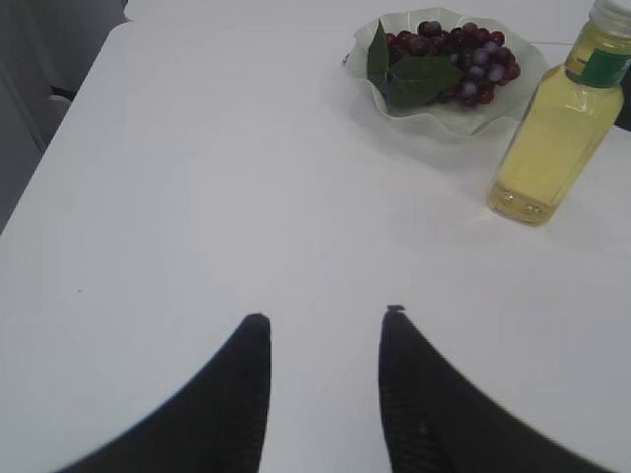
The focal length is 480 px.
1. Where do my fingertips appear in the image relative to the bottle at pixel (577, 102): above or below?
below
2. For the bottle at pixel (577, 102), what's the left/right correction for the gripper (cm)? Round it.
right 18
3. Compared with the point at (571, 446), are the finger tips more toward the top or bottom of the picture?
top
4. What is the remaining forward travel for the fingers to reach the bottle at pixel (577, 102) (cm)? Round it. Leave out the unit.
26
